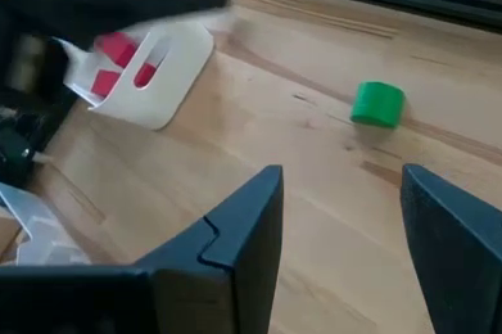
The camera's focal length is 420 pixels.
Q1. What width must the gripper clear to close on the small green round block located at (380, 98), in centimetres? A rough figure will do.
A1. Around 4 cm.

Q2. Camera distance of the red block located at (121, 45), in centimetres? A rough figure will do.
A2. Around 50 cm.

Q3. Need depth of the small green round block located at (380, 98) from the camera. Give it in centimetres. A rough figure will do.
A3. Around 33 cm.

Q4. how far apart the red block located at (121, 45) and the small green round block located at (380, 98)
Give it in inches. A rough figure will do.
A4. Around 13 in.

